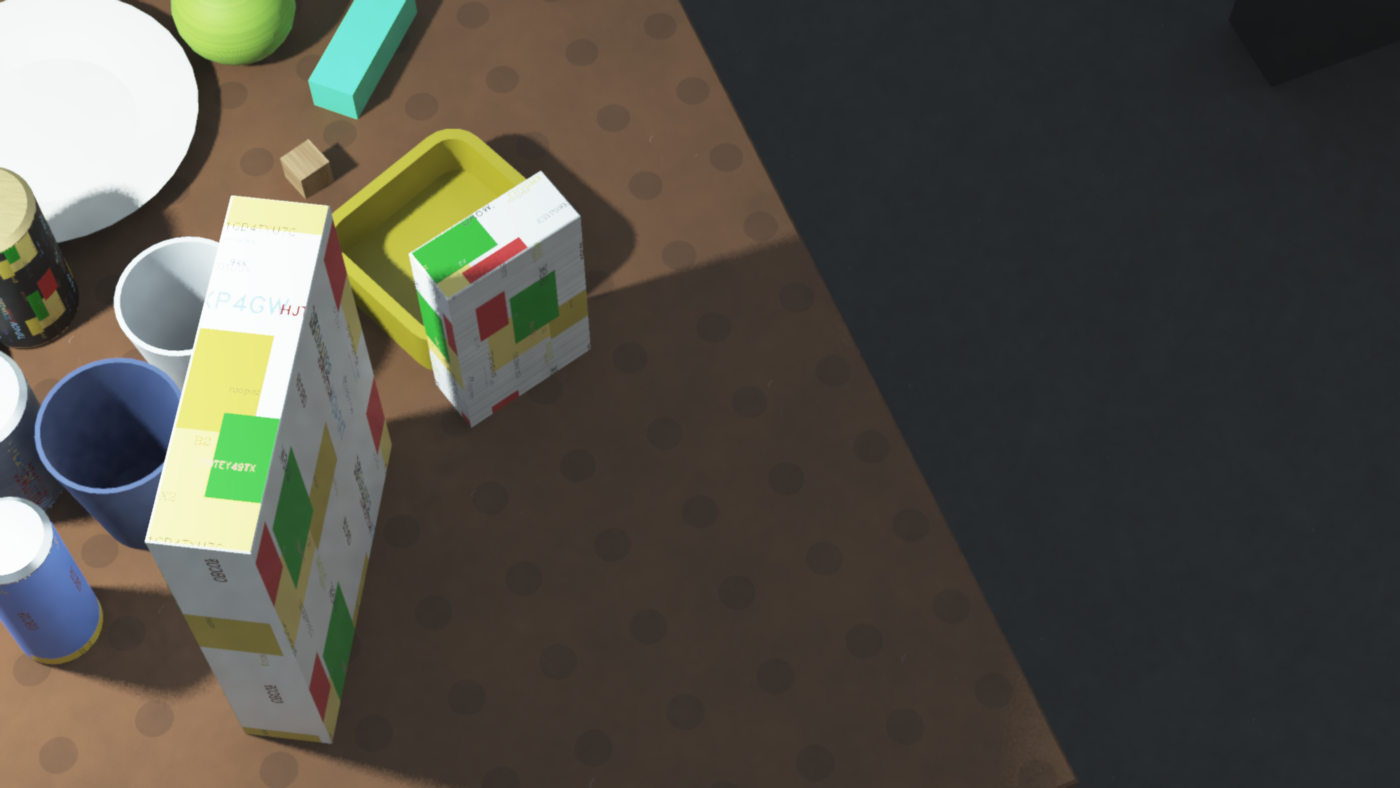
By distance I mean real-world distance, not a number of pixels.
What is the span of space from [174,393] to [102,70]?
13.22 inches

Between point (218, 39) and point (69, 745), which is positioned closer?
point (69, 745)

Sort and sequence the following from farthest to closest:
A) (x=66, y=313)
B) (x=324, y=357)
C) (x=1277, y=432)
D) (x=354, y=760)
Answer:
(x=1277, y=432), (x=66, y=313), (x=354, y=760), (x=324, y=357)

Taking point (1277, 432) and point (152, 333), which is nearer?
point (152, 333)

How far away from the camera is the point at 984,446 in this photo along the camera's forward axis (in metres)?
2.36

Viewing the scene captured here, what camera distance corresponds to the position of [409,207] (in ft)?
5.02

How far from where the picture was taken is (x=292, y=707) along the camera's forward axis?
131.2cm

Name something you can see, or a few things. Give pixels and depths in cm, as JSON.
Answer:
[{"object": "block", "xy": [307, 169], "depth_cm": 152.1}, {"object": "can", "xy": [43, 588], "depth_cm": 129.4}]

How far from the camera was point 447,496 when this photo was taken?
143.8cm

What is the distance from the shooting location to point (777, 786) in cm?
135.4

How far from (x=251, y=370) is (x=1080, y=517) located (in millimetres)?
1323

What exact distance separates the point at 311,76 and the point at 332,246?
365 mm

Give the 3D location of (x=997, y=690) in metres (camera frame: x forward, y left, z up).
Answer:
(1.382, -0.179, -0.178)

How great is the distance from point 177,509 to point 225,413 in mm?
56

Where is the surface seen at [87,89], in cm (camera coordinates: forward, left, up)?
(157.2, 41.9, 20.8)

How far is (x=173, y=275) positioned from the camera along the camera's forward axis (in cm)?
142.9

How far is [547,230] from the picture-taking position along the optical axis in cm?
133.5

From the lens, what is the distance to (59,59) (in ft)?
5.19
